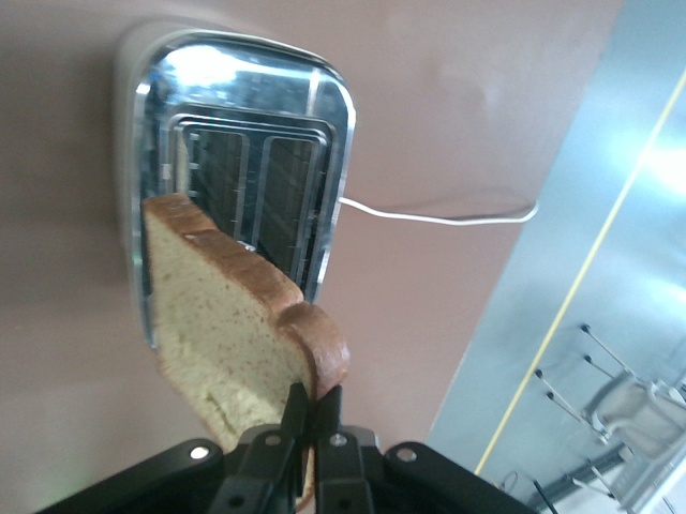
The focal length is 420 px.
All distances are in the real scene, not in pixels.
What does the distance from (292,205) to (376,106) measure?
0.797 ft

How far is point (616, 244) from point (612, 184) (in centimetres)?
58.2

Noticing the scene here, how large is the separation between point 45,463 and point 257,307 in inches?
22.35

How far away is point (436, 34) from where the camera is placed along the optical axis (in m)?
0.512

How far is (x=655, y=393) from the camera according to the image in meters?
2.727

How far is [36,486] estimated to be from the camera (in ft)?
1.779

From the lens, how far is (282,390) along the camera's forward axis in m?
0.162

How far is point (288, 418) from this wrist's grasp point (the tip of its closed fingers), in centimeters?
3.4

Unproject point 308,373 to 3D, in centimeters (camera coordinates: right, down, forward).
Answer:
(-1.3, 4.1, 14.7)

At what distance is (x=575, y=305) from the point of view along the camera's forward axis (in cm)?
294.8

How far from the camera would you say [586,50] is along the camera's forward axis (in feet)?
2.138

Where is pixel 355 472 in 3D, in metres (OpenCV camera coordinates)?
(0.002, 0.052, 0.101)

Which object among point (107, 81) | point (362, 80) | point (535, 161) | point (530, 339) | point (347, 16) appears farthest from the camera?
point (530, 339)

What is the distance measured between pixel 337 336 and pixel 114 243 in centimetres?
38.1

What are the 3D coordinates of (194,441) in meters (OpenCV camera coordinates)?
(-0.042, 0.051, 0.114)

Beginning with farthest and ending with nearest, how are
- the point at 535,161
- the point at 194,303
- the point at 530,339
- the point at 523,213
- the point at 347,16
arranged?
1. the point at 530,339
2. the point at 523,213
3. the point at 535,161
4. the point at 347,16
5. the point at 194,303

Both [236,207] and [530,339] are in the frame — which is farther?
[530,339]

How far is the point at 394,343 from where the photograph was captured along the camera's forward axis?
771 millimetres

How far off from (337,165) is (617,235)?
3033 mm

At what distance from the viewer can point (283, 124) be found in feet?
0.935

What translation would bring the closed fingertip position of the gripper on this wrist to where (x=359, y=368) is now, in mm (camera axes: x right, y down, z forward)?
(36, 142, 594)

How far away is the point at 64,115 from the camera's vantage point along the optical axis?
1.213 feet

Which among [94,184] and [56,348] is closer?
[94,184]

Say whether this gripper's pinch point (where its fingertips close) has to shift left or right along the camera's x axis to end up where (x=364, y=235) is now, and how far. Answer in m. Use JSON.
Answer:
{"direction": "right", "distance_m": 0.039}

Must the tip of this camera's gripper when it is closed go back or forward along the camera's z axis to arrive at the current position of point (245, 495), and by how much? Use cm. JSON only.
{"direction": "back", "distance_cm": 7.5}

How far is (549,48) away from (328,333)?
65.0cm
